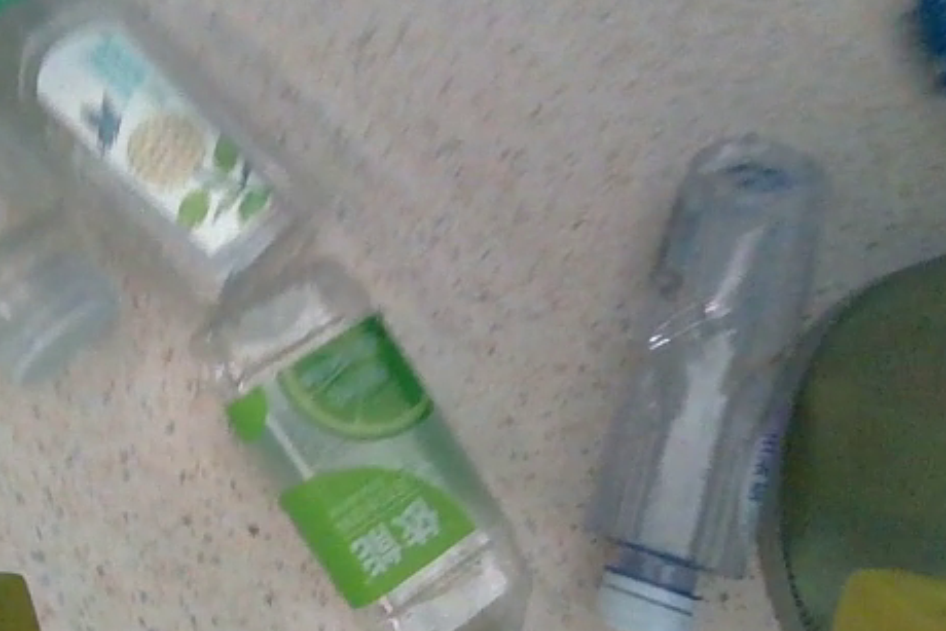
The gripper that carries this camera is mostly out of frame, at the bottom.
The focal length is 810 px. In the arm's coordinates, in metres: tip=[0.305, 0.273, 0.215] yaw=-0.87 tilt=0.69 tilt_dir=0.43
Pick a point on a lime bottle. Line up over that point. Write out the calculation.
Lime bottle: pixel (383, 494)
Spot straight below the gripper: (323, 534)
Error right in the image ~ 0.016 m
Error up in the image ~ 0.011 m
Image right, in the arm's axes = (cos(yaw), sin(yaw)) = (cos(-0.87), sin(-0.87)) = (0.645, -0.764)
Image up, in the arm's axes = (-sin(yaw), cos(yaw)) = (0.764, 0.645)
Move = error right * image right + error up * image up = 0.016 * (0.645, -0.764) + 0.011 * (0.764, 0.645) = (0.019, -0.005) m
New position = tip + move = (0.305, 0.273) + (0.019, -0.005) = (0.324, 0.268) m
Length of the move = sqrt(0.019**2 + (-0.005)**2) = 0.01965 m
Lined up to begin with (within 0.02 m)? 0.01965 < 0.02, so yes
